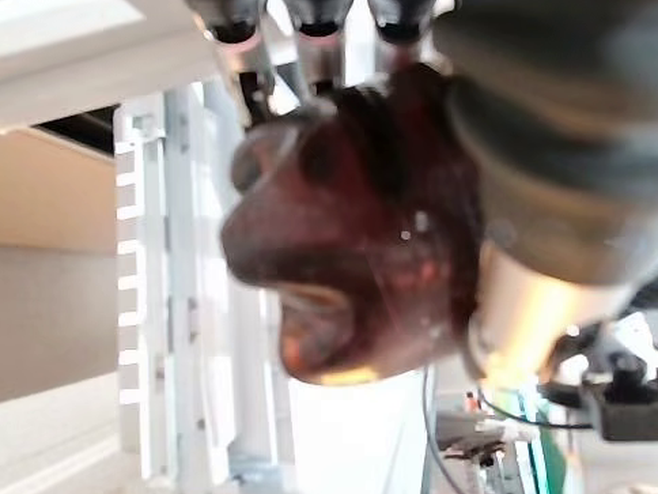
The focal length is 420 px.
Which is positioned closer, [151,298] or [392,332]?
[392,332]

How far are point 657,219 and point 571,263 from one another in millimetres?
14

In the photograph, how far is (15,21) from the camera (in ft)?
0.691

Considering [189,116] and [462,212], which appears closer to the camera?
[462,212]

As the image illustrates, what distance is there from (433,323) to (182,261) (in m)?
0.306

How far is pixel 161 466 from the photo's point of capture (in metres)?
0.332

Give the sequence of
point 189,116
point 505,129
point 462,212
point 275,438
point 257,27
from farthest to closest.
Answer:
point 189,116
point 275,438
point 257,27
point 462,212
point 505,129

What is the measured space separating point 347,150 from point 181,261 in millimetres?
301

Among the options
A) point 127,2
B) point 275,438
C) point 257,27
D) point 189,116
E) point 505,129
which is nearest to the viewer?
point 505,129

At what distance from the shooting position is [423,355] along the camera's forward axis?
0.339ft

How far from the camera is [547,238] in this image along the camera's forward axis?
0.066 meters

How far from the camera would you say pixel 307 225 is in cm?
9.6

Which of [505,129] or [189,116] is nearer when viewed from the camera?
[505,129]

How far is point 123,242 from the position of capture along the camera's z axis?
39.1cm

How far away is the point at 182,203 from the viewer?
1.244ft

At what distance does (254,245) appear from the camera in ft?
0.331

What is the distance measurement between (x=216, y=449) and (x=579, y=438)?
0.241 metres

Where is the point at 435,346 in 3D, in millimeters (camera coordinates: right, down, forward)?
(26, 24, 102)

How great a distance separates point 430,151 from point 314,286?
4.0 cm

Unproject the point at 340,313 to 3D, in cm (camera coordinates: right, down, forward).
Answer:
(0.3, 1.6, 10.0)

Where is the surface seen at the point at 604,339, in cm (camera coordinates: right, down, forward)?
(14.7, 4.9, 21.4)

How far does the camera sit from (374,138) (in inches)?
3.81

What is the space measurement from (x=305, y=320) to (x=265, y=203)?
0.030m
